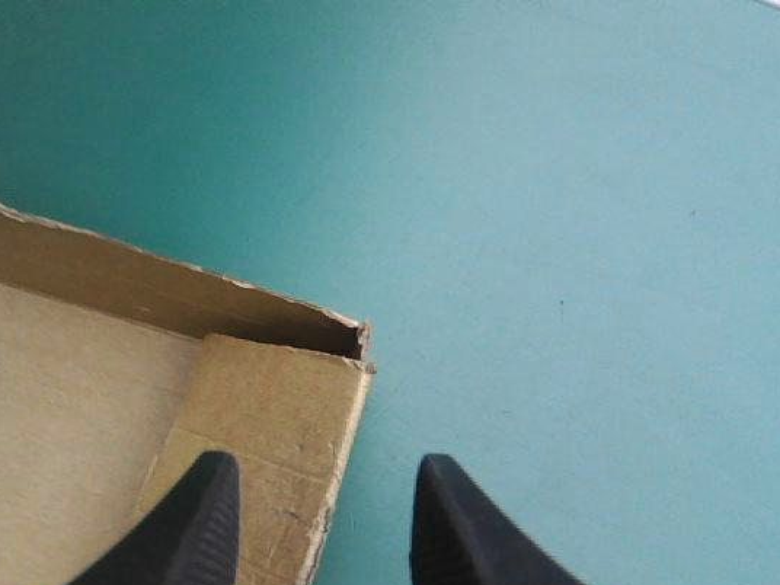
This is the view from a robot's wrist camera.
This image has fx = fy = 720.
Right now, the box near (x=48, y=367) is 11.0 inches from the gripper tips.
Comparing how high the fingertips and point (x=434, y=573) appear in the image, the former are higher.
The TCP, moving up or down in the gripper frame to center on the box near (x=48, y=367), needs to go 3.2 inches down.
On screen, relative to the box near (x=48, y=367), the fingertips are lower.
